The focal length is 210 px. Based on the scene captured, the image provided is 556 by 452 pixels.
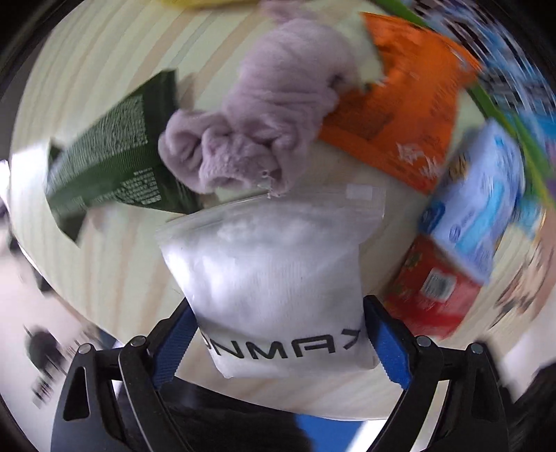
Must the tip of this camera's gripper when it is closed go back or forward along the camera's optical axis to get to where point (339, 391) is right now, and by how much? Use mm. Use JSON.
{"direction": "forward", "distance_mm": 109}

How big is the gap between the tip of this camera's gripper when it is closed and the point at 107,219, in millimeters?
156

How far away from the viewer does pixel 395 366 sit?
0.07 metres

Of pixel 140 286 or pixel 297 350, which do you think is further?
pixel 140 286

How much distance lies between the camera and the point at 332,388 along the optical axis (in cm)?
23.5

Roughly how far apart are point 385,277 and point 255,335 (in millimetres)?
113

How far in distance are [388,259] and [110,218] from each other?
9.14 inches

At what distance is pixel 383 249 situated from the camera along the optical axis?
0.489ft

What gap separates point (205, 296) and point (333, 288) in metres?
0.07

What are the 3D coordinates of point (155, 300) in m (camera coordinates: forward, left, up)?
(0.170, 0.117, -0.061)

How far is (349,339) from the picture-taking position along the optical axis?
11.1cm

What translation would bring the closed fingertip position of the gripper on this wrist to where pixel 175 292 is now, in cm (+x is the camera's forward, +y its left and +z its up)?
(3.5, 9.1, -1.5)

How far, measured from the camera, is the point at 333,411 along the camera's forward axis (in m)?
0.27

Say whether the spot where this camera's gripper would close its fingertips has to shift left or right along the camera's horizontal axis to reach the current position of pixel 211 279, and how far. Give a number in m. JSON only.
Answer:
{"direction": "left", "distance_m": 0.037}

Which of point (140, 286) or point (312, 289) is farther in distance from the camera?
point (140, 286)

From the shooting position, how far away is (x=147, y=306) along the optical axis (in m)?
0.17

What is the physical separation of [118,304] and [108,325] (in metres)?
0.06

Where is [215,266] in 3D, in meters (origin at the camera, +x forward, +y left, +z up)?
(0.111, 0.034, -0.017)

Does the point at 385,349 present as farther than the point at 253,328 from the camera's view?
No

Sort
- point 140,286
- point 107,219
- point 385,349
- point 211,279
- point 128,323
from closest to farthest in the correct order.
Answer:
point 385,349 < point 211,279 < point 107,219 < point 140,286 < point 128,323

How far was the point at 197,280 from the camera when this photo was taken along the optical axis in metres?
0.11

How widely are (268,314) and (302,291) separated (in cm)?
2.2

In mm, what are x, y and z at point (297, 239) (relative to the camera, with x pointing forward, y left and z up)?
(104, -9, -2)

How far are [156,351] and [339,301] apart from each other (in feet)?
0.31

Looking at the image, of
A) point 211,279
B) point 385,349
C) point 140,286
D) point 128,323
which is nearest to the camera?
point 385,349

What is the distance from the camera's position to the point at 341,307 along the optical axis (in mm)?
108

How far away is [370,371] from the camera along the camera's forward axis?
0.22 m
